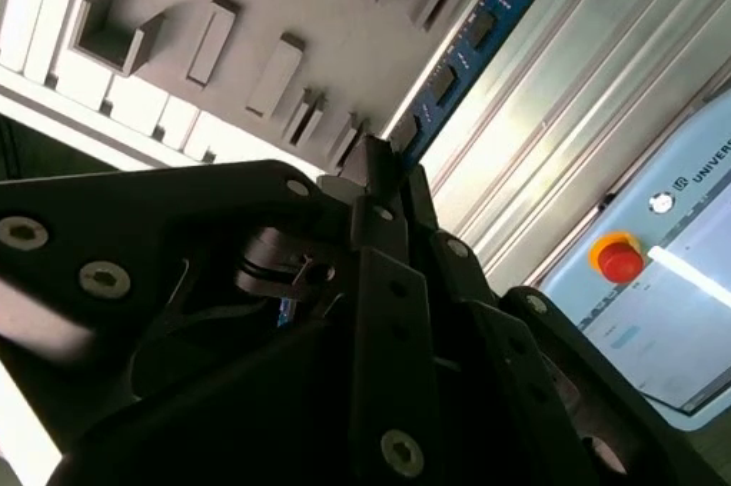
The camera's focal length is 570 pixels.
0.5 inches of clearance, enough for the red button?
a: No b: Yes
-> a
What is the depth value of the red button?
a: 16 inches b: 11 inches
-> a
